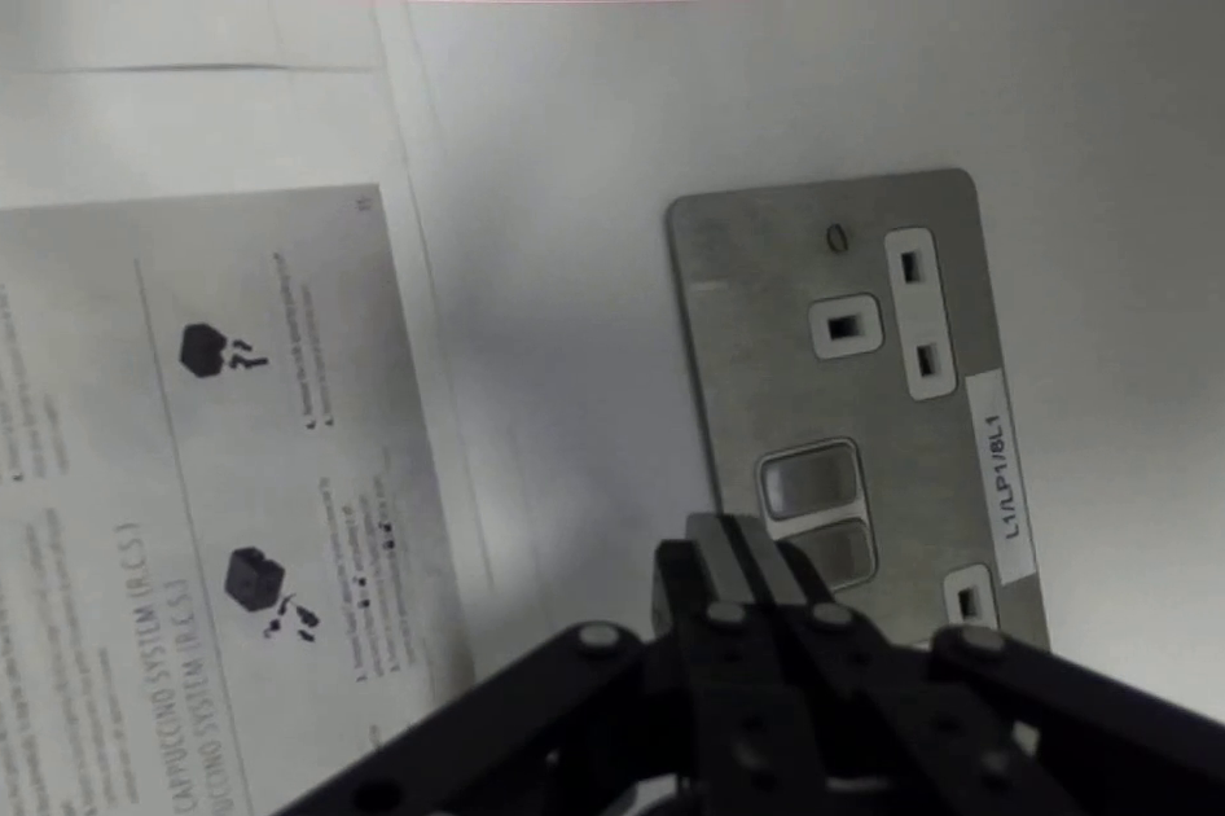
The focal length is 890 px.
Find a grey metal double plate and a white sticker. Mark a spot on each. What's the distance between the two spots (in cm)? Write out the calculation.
Grey metal double plate: pixel (833, 283), depth ≈ 20.0 cm
White sticker: pixel (988, 396), depth ≈ 21.6 cm
Offset in the image plane ≈ 4.9 cm
Depth offset = 21.6 − 20.0 = 1.6 cm
Distance = √(offset in the image plane² + depth offset²) = √(4.9² + 1.6²) = 5.2 cm
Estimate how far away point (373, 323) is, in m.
0.163
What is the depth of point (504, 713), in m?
0.105
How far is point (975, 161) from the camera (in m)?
0.218
